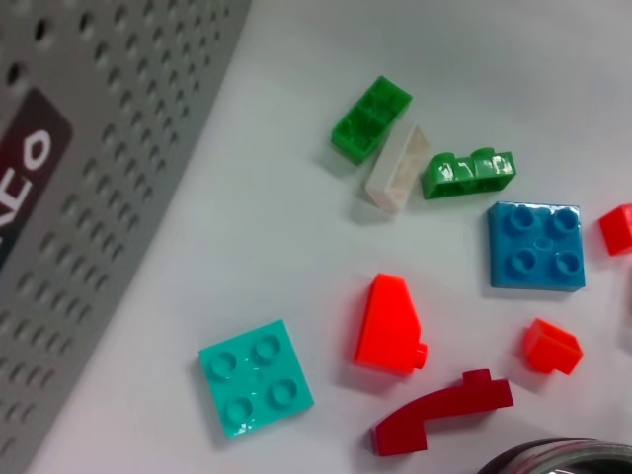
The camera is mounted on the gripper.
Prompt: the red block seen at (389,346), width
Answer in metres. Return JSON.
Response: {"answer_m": 0.020}

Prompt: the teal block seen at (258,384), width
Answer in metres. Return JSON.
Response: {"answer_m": 0.031}

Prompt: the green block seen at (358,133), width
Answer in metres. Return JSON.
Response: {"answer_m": 0.016}

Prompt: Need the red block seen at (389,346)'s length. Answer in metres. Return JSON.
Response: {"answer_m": 0.029}

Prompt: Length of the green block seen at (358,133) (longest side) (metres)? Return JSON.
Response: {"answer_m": 0.034}

